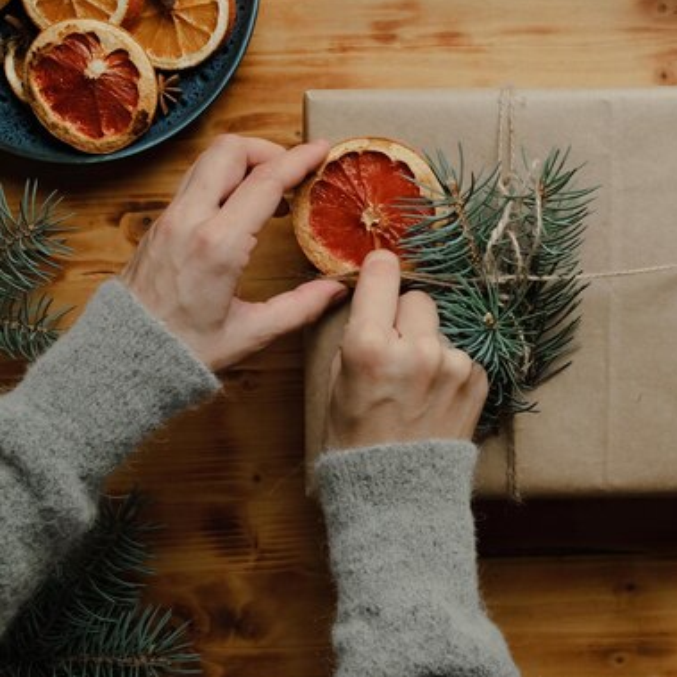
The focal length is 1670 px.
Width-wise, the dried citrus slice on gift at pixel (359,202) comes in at 7 cm.
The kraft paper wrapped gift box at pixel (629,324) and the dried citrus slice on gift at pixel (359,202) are 15 cm apart.
